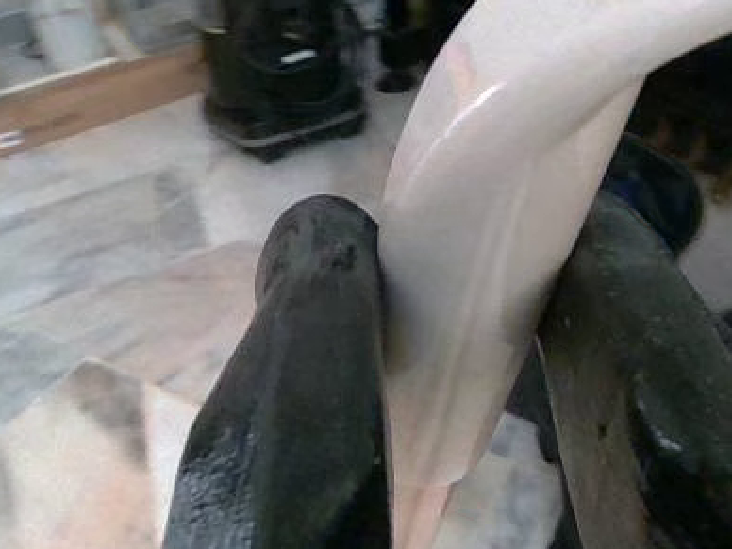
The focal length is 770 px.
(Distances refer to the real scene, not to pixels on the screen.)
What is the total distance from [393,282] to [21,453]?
1061 millimetres

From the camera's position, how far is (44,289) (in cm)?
126.4

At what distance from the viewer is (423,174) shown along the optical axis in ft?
0.230

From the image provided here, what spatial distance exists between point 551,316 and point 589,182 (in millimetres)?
20

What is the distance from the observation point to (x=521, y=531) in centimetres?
84.8

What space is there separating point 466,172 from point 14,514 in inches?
40.33

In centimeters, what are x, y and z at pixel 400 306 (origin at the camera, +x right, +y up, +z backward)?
(0.4, -0.3, -8.4)

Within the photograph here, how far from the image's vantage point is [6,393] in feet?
3.609

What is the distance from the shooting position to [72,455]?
1003 mm

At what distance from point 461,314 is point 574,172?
20 mm

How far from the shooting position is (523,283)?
0.080 m

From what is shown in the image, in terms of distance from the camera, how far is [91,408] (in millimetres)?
1059

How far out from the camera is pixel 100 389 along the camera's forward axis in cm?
108.3

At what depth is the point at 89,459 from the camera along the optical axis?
39.13 inches

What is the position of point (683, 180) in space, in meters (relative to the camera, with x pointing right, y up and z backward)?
(0.358, 0.107, -0.842)

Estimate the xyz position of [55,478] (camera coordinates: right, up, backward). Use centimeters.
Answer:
(-38.8, -25.5, -97.8)
